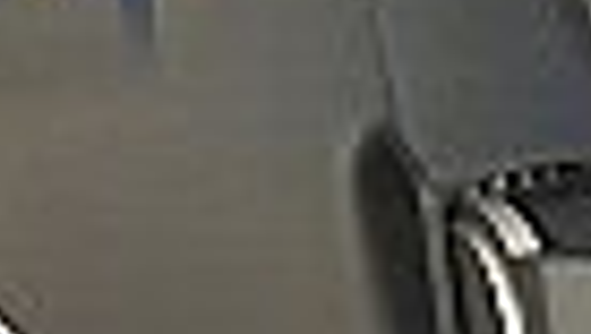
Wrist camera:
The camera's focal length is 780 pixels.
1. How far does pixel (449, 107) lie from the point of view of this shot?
48.8 centimeters from the camera.
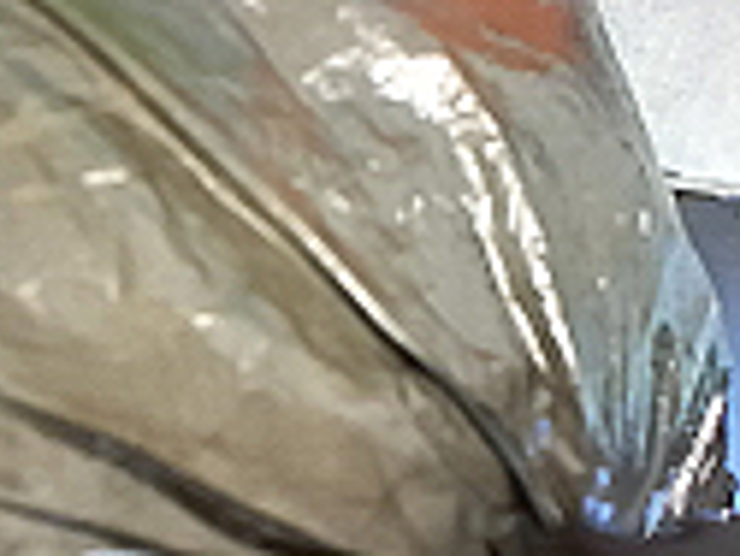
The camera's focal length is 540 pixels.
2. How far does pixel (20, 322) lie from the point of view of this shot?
10.8 centimeters from the camera.
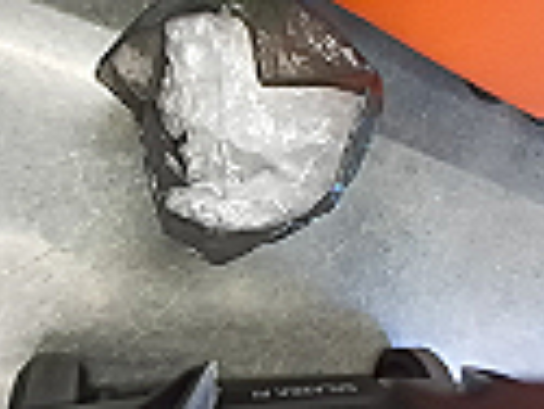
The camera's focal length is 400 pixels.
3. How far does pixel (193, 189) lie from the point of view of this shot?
43.0 centimeters from the camera.
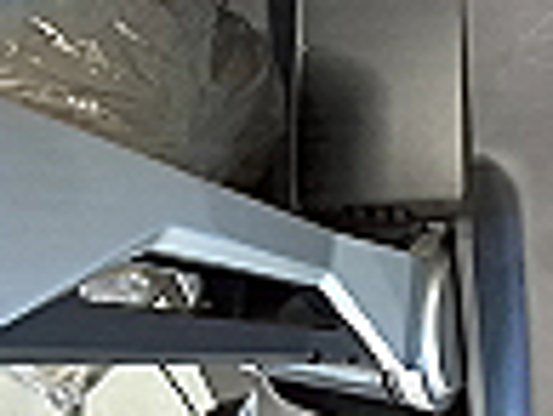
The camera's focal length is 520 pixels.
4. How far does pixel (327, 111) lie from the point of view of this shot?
48.9 centimeters from the camera.
